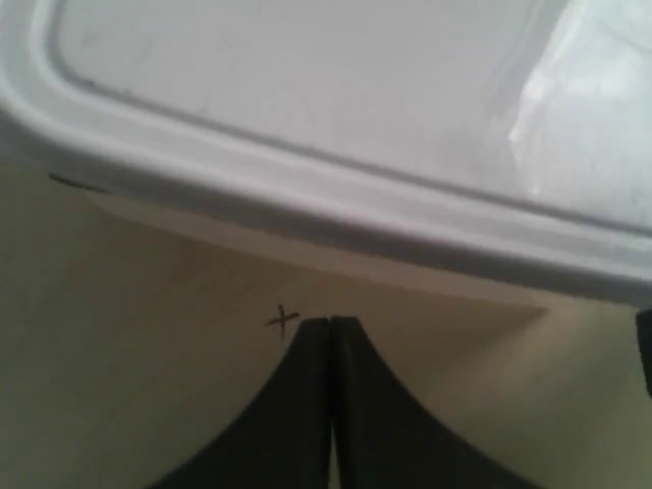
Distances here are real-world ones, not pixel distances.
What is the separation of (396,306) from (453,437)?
3.62 inches

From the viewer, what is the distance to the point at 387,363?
0.514 feet

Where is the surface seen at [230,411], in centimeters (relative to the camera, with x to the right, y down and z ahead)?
(-2.6, 5.3, 14.2)

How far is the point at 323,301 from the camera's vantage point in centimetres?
15.6

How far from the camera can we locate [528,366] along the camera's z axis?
167 millimetres

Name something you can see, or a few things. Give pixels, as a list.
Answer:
- white container (336, 82)

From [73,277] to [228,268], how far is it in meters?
0.042

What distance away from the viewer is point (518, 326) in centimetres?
17.0

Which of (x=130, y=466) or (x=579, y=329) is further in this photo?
(x=579, y=329)

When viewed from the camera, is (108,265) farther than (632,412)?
No

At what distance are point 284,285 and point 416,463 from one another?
96mm

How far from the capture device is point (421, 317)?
6.41 inches

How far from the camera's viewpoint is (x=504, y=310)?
171 millimetres

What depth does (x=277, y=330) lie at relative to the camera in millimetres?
151

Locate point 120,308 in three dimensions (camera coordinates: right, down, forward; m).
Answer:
(-0.057, 0.024, 0.142)

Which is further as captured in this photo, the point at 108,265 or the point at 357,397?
the point at 108,265

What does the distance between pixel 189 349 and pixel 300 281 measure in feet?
0.124

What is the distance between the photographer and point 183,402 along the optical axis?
0.459 ft
